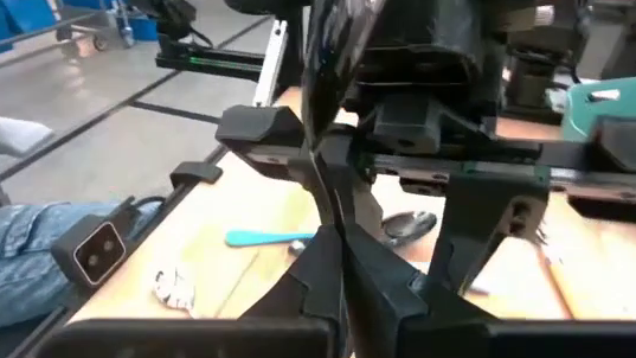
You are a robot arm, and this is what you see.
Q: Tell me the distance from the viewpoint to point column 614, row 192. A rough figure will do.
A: It's about 0.13m away.
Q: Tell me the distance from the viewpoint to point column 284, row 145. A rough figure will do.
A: It's about 0.17m away.
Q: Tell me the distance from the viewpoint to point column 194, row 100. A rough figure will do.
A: It's about 2.27m away.
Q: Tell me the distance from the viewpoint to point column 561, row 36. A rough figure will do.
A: It's about 0.48m away.
